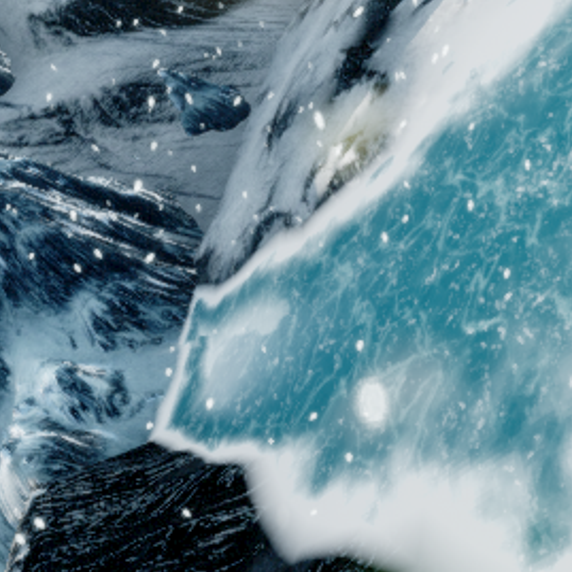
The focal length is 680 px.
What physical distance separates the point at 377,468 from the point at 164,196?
11298 mm

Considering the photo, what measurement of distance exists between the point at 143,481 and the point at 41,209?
794 cm

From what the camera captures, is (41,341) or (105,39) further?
(105,39)

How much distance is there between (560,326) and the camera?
14.8ft

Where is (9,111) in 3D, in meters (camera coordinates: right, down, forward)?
(-7.41, -4.85, 19.48)

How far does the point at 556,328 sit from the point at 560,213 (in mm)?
1107

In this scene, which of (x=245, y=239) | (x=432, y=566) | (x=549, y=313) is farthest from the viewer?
(x=245, y=239)

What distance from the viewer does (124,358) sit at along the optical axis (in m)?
12.0

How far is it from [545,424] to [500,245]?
1930mm

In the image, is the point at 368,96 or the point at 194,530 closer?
the point at 194,530

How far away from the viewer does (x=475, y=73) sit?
740 centimetres

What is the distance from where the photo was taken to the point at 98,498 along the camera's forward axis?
7.95 m

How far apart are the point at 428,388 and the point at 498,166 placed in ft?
7.65

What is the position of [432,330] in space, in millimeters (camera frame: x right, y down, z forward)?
(1313, 378, 5883)

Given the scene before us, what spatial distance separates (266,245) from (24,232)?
5.93 meters

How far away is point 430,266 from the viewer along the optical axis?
647 centimetres

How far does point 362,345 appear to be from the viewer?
270 inches

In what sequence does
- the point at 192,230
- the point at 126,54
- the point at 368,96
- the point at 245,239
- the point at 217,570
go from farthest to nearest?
the point at 126,54 > the point at 192,230 > the point at 245,239 > the point at 368,96 > the point at 217,570

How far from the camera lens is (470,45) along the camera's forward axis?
7.87m

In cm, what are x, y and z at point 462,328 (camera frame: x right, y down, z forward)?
(148, 34, 551)

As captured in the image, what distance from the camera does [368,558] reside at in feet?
15.0

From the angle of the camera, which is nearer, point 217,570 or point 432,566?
point 432,566

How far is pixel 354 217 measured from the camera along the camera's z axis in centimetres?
843
